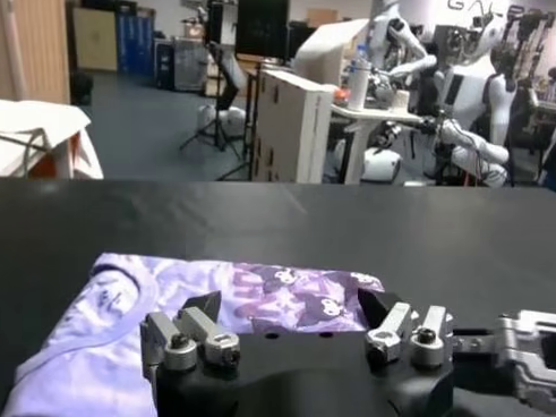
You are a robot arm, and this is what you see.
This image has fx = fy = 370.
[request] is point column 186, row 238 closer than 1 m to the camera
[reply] yes
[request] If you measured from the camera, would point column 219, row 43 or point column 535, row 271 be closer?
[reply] point column 535, row 271
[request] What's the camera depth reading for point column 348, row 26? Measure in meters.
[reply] approximately 2.61 m
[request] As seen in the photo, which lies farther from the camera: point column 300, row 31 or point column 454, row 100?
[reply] point column 300, row 31
